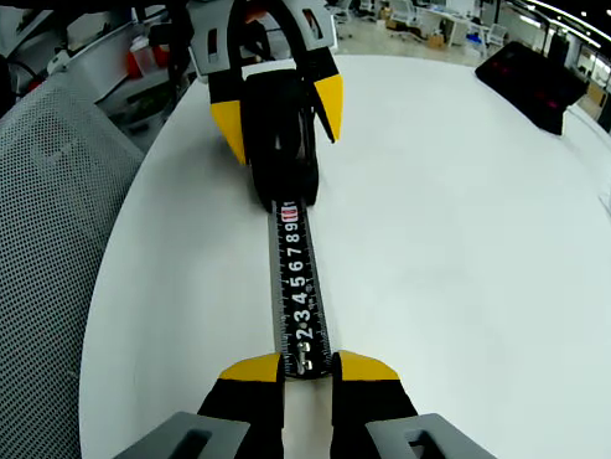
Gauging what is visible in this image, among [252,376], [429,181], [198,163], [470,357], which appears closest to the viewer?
[252,376]

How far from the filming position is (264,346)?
5.24 inches

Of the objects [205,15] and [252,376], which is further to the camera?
[205,15]

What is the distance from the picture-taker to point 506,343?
11.5cm

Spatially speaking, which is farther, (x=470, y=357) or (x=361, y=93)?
(x=361, y=93)

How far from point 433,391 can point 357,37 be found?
12.853 feet

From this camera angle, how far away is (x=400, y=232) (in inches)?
6.86

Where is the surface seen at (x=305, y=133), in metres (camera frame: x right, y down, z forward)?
(0.000, -0.064, 0.167)

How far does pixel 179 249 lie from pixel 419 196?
0.618 ft

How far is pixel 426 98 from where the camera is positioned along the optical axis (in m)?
0.31

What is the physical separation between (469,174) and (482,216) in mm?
52

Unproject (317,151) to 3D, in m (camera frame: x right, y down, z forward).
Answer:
(0.012, -0.073, 0.240)

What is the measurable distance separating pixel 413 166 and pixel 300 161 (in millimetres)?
110

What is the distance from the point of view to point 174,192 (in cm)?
21.4

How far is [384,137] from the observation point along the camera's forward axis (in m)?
0.25

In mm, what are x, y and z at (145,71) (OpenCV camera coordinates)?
(-734, -713, 870)

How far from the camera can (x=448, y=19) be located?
96.21 inches

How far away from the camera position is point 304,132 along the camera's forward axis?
0.547 feet

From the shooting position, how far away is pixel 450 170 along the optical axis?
21.0 centimetres

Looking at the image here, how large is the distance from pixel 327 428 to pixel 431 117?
0.32 m

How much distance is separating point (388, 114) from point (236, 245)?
0.23 metres

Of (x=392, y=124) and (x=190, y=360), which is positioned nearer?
(x=190, y=360)

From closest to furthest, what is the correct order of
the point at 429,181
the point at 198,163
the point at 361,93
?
the point at 429,181 → the point at 198,163 → the point at 361,93
